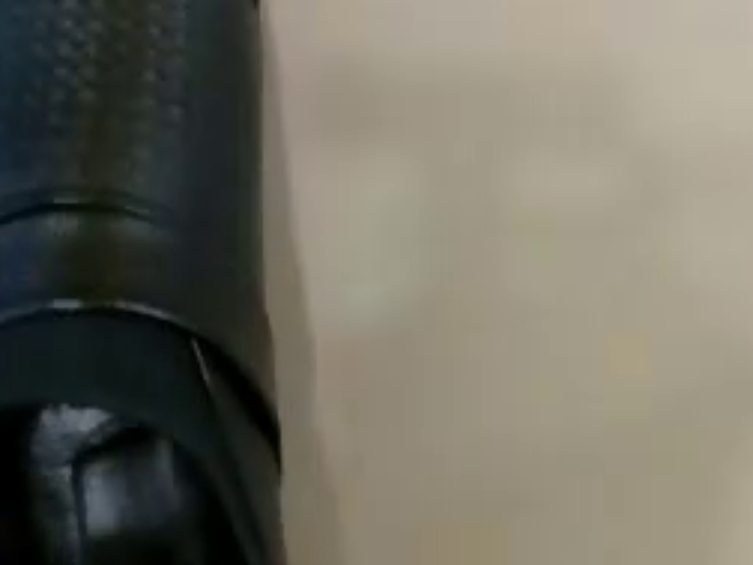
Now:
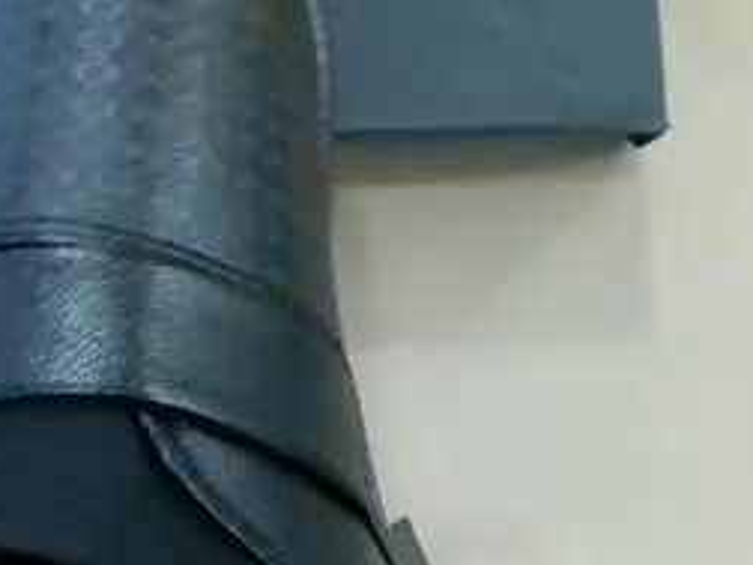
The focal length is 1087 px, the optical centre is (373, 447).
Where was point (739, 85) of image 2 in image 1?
out of view
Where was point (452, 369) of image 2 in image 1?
out of view
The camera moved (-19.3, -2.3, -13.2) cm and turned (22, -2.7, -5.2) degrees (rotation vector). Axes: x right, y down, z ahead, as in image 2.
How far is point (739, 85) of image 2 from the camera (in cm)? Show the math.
Match in image 1: out of view, so can't triangulate
Depth by eye: about 43.4 cm
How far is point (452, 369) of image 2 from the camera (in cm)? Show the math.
Match in image 1: out of view, so can't triangulate
Depth by eye: about 41.7 cm
